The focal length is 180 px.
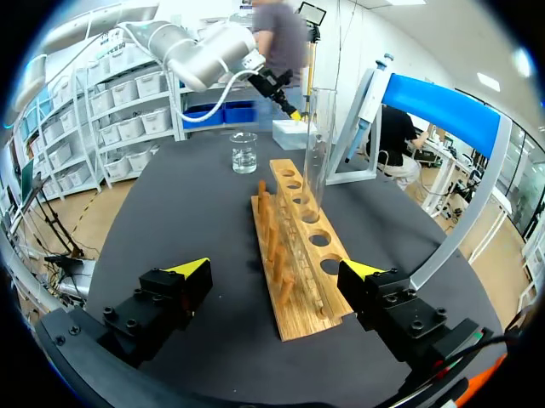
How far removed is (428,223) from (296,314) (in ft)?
1.156

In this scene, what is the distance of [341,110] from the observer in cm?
234.5

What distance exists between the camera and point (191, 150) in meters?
0.536

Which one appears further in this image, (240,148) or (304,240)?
(240,148)

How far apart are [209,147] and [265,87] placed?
0.264 m

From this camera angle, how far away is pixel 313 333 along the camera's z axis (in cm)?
15.3

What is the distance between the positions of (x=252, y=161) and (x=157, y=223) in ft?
0.813

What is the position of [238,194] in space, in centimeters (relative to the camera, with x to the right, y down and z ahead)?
(-7.6, -0.9, 35.2)

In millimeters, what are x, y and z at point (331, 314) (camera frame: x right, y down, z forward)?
(39, 83, 104)

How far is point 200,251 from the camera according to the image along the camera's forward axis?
238 millimetres

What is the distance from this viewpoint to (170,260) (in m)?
0.218

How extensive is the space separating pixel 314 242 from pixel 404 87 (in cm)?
29.8

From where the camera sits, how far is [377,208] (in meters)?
0.330

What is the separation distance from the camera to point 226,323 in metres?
0.159

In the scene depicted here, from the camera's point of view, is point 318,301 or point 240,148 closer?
point 318,301

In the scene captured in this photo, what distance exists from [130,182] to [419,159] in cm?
437.1

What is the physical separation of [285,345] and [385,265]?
18.2cm

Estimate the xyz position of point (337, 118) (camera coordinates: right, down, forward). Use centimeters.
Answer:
(92.9, -121.3, 241.3)

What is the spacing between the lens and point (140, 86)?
1.123 m

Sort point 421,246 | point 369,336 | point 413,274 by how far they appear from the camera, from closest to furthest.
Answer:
1. point 369,336
2. point 413,274
3. point 421,246

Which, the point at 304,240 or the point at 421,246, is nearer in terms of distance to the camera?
the point at 304,240

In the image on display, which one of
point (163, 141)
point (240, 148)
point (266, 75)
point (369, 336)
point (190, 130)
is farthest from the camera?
point (163, 141)

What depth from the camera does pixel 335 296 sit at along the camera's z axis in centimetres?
11.4
